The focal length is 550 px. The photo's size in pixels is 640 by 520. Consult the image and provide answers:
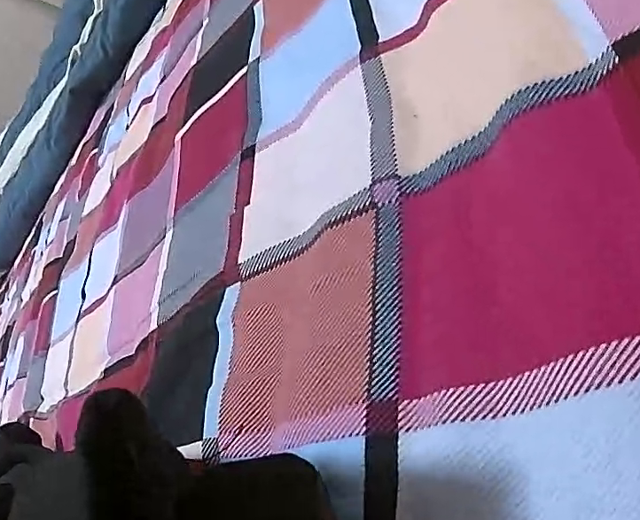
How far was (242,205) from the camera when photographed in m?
0.20

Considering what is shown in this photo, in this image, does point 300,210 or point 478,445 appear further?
point 300,210

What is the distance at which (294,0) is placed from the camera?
24.4 centimetres

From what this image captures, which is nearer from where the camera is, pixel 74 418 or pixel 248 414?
pixel 248 414

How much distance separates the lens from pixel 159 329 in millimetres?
224

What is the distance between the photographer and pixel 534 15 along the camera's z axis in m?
0.12

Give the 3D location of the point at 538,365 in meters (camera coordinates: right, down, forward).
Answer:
(0.038, 0.017, 0.088)

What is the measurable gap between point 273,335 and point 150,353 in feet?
0.30

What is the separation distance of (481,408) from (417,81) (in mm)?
94

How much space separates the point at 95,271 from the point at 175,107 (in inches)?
4.92

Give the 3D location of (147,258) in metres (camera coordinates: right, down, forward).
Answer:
(-0.088, -0.002, 0.272)

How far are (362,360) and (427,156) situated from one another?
0.173ft

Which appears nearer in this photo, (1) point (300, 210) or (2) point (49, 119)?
(1) point (300, 210)

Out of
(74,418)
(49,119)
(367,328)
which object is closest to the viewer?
(367,328)

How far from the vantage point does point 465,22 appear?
140mm

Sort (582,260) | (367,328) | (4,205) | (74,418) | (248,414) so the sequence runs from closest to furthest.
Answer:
(582,260)
(367,328)
(248,414)
(74,418)
(4,205)

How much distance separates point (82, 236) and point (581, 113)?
0.41 metres

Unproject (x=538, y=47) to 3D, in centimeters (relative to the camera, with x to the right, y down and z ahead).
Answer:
(5.3, -5.1, 11.5)

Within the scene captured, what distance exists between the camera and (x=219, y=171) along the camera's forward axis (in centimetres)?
23.5

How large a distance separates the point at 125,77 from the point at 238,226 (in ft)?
1.47

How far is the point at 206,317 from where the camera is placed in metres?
0.19

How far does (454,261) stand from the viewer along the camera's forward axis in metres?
0.11

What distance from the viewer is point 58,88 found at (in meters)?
0.69
